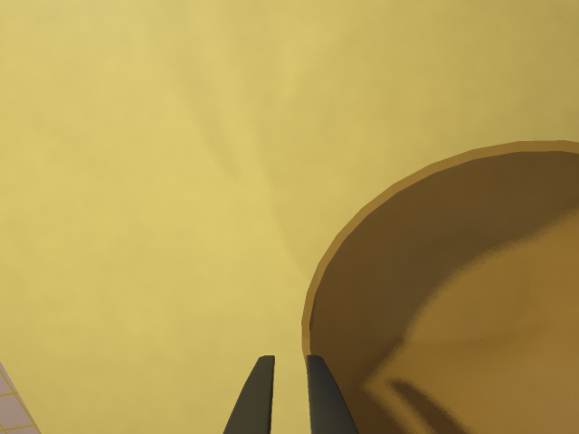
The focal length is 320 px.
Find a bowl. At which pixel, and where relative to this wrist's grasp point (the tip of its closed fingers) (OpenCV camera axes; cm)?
(458,297), offset (7.7, -1.4, 3.1)

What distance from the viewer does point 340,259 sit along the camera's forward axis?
0.125 meters

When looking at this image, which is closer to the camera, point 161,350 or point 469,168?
point 469,168

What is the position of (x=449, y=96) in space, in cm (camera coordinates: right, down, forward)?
(6.3, -4.8, 12.8)

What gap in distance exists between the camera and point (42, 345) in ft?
0.640

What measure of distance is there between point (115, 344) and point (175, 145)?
4.87 inches

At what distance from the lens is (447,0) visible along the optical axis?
0.392 feet

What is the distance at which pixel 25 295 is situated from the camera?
185 millimetres

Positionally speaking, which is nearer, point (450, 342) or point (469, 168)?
point (469, 168)

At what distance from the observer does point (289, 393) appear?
181 mm

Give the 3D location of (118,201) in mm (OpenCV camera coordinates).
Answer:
(-85, -8, 161)

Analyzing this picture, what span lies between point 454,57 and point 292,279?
0.117m

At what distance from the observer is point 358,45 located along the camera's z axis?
0.418 feet

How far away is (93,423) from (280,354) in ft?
0.457

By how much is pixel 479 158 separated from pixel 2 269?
0.239 meters

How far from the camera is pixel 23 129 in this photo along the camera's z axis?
0.512ft

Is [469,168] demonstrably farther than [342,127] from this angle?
No

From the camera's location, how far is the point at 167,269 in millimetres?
168
